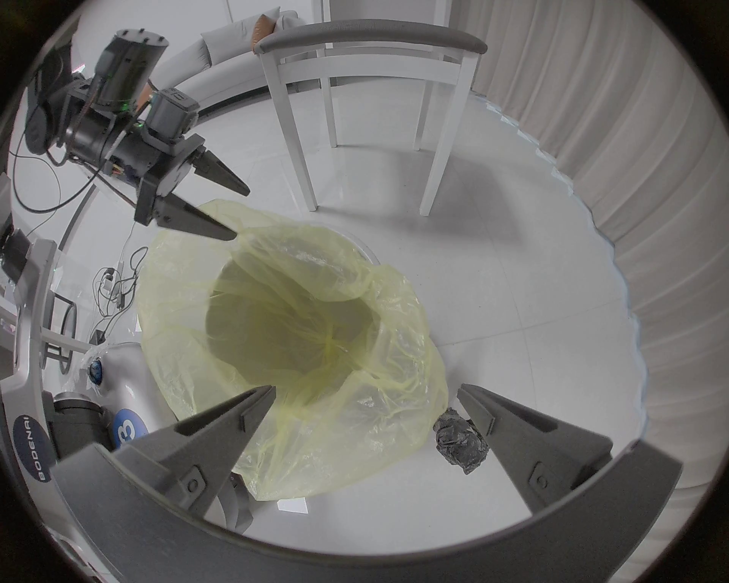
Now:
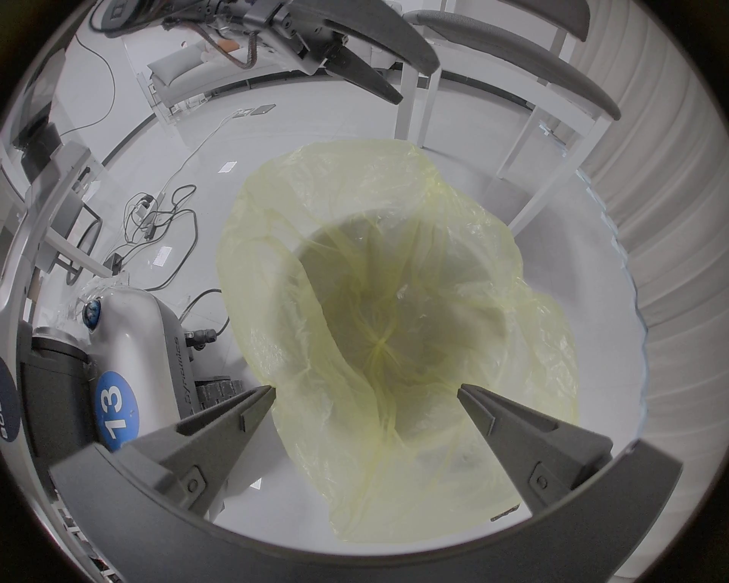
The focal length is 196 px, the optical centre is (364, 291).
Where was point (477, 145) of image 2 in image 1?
[391, 126]
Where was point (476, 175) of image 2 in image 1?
[392, 156]
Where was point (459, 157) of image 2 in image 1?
[374, 144]
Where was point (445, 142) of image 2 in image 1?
[358, 134]
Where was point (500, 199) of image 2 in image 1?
[420, 170]
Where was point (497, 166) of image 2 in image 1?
[414, 139]
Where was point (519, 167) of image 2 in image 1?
[437, 133]
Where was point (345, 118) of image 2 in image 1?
[263, 142]
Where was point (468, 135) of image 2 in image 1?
[381, 119]
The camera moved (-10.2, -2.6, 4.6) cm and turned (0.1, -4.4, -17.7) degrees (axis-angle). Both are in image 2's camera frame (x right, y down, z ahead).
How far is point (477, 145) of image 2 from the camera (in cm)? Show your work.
Match in image 1: (391, 126)
Lens distortion: too large to triangulate
Depth by eye ≈ 69.5 cm
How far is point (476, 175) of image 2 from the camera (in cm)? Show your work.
Match in image 1: (392, 156)
Lens distortion: too large to triangulate
Depth by eye ≈ 59.9 cm
